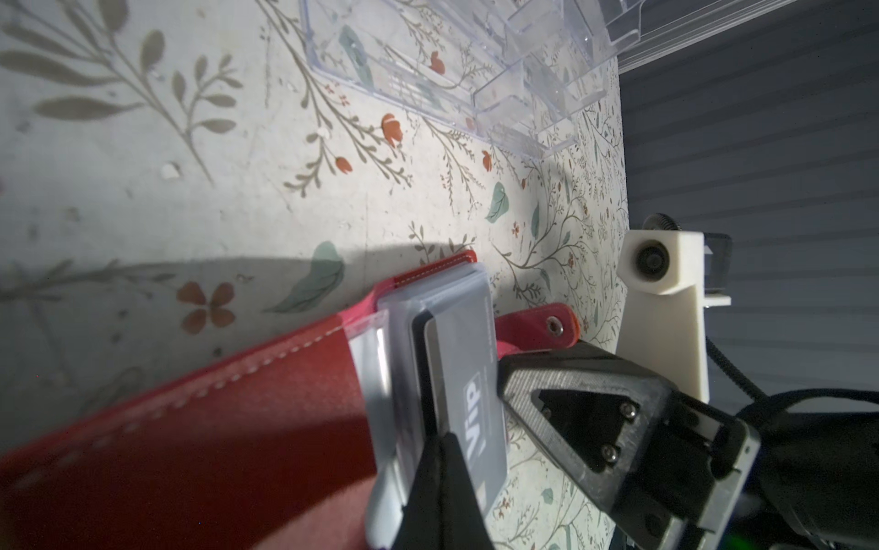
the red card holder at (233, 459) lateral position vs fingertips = 1.6 inches left.
